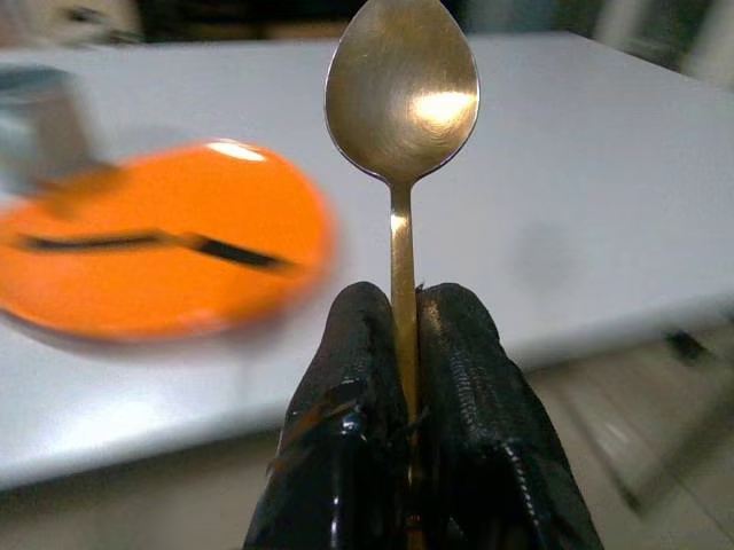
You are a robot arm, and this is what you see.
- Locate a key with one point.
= not found
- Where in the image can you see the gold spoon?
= (401, 86)
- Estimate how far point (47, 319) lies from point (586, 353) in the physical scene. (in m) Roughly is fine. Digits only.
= 0.32
